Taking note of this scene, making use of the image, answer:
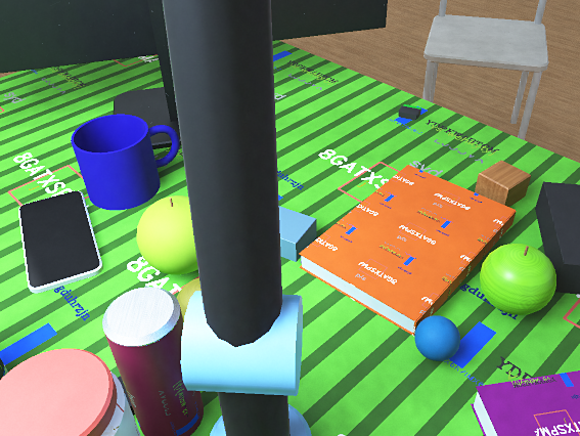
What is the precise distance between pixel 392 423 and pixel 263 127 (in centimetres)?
31.2

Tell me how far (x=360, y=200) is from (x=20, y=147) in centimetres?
48.6

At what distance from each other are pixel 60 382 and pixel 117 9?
21.55 inches

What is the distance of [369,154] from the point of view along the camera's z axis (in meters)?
0.776

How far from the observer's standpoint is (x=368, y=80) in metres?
0.940

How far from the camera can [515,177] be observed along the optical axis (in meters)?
0.667

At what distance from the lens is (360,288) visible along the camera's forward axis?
0.560 m

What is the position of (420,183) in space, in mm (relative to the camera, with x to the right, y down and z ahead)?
(157, -41, 686)

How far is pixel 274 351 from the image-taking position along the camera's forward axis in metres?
0.322

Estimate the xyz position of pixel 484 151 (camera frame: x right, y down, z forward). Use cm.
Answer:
(26.2, -8.9, 77.0)

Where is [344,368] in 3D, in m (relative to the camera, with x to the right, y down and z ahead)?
(0.049, 0.135, 0.515)

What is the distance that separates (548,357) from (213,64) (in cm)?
42.8

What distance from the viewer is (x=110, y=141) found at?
0.735 metres

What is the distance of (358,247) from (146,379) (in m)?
0.277

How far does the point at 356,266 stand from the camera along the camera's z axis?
0.583m

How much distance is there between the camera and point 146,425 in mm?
448

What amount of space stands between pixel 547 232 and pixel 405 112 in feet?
0.994

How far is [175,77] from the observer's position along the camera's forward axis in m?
0.252
